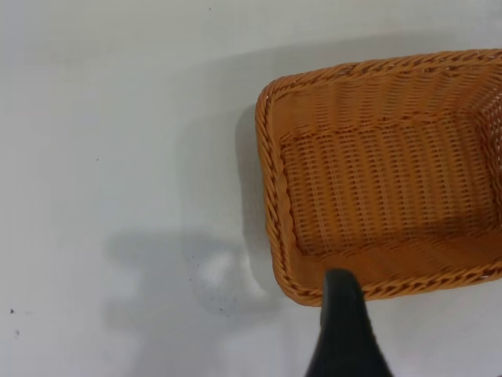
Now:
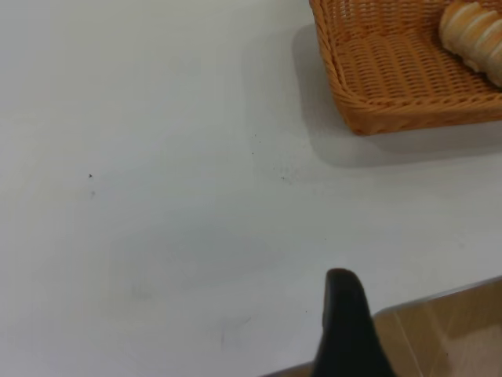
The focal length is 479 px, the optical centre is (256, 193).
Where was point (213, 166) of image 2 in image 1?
[148, 296]
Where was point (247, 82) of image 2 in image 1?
[185, 185]
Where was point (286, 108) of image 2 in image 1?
[227, 222]
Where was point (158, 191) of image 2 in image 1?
[88, 328]
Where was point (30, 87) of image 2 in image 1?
out of view
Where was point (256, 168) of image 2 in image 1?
[193, 298]
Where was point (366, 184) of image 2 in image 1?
[302, 315]
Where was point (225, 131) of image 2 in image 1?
[160, 251]
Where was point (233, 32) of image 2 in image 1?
[169, 113]
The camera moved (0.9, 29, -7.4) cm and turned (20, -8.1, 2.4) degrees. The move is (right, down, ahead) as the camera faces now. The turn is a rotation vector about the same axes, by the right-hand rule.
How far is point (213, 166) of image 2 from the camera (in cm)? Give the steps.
Same point in image 1: (148, 296)
Lens distortion: small
Without the rotation = (148, 296) rotated by (-20, 8.1, -2.4) degrees = (216, 493)
Disparity in y = 493 − 166 = 327 px
Pixels from centre = 493 − 193 = 300 px
Depth = (focal length × move down − pixels from centre × move ahead) / disparity = (479 × 29 − 300 × (-7.4)) / 327 = (13891 − (-2220)) / 327 = 16111 / 327 = 49.3 cm
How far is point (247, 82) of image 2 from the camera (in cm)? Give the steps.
Same point in image 1: (185, 185)
Lens distortion: small
Without the rotation = (185, 185) rotated by (-20, 8.1, -2.4) degrees = (255, 359)
Disparity in y = 359 − 82 = 277 px
Pixels from centre = 359 − 193 = 166 px
Depth = (focal length × move down − pixels from centre × move ahead) / disparity = (479 × 29 − 166 × (-7.4)) / 277 = (13891 − (-1228.4)) / 277 = 15119.4 / 277 = 54.6 cm
